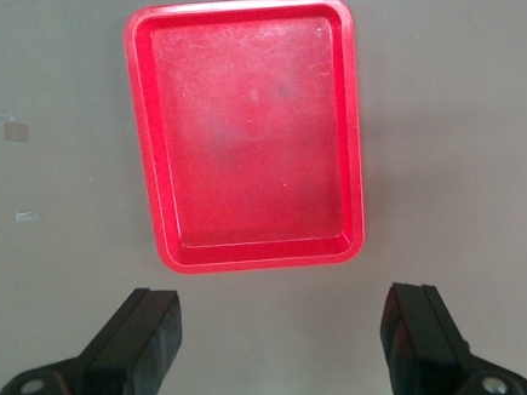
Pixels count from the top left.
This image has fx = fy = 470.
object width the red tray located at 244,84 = 26.2 centimetres
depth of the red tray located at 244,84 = 57.6 centimetres
